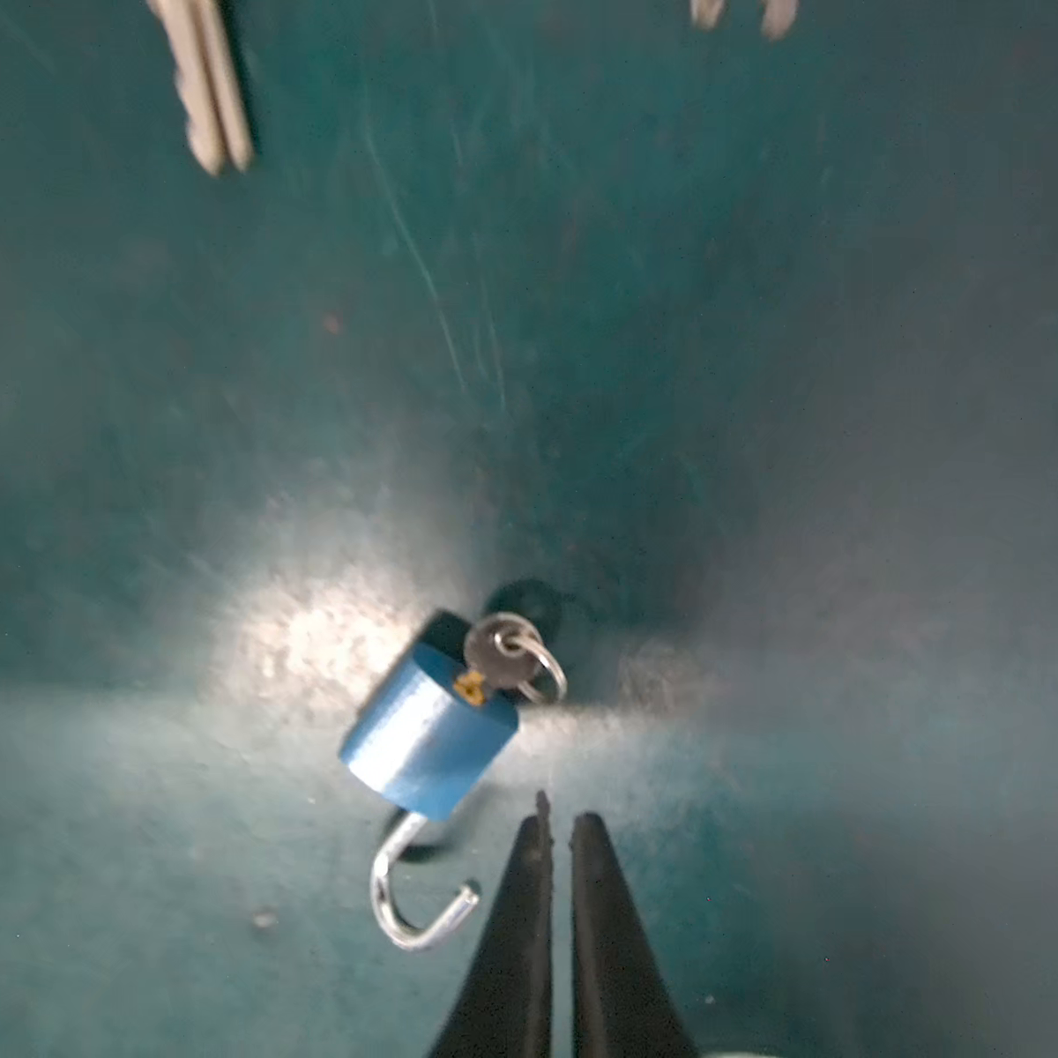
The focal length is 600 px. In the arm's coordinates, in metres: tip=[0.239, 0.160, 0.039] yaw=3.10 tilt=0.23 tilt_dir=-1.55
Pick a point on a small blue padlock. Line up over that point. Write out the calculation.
Small blue padlock: at (428, 733)
Spot straight below the gripper: (559, 740)
Error right in the picture ≈ -0.024 m
Error up in the picture ≈ 0.009 m
Picture right, in the arm's axes = (cos(yaw), sin(yaw)) = (cos(3.10), sin(3.10)) = (-0.999, 0.042)
Picture up, in the arm's axes = (-sin(yaw), cos(yaw)) = (-0.042, -0.999)
Move = error right × picture right + error up × picture up = -0.024 × (-0.999, 0.042) + 0.009 × (-0.042, -0.999) = (0.024, -0.010) m
Target = tip + move = (0.239, 0.160) + (0.024, -0.010) = (0.263, 0.150) m
Distance to move = √(0.024² + (-0.010)²) = 0.026 m
Lined up already (within 0.02 m)? 0.026 ≥ 0.02, so no
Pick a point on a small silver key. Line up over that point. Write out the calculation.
Small silver key: at (499, 655)
Spot straight below the gripper: (559, 740)
Error right in the picture ≈ -0.012 m
Error up in the picture ≈ 0.022 m
Picture right, in the arm's axes = (cos(yaw), sin(yaw)) = (cos(3.10), sin(3.10)) = (-0.999, 0.042)
Picture up, in the arm's axes = (-sin(yaw), cos(yaw)) = (-0.042, -0.999)
Move = error right × picture right + error up × picture up = -0.012 × (-0.999, 0.042) + 0.022 × (-0.042, -0.999) = (0.011, -0.022) m
Target = tip + move = (0.239, 0.160) + (0.011, -0.022) = (0.250, 0.138) m
Distance to move = √(0.011² + (-0.022)²) = 0.025 m
Lined up already (within 0.02 m)? 0.025 ≥ 0.02, so no
